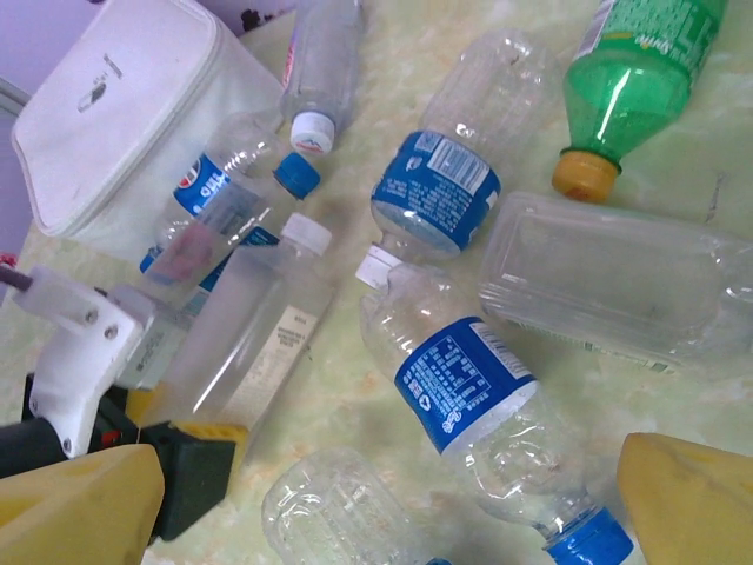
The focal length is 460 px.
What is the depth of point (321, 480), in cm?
22.2
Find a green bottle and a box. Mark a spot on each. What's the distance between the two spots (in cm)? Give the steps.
Green bottle: at (641, 59), depth ≈ 21.3 cm
Box: at (118, 106), depth ≈ 38.3 cm
Gap in the image plane ≈ 34.7 cm
Depth gap = 38.3 - 21.3 = 17.0 cm
Total distance = sqrt(gap in the image plane^2 + depth gap^2) = sqrt(34.7^2 + 17.0^2) = 38.6 cm
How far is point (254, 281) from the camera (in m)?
0.282
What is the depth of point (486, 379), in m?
0.198
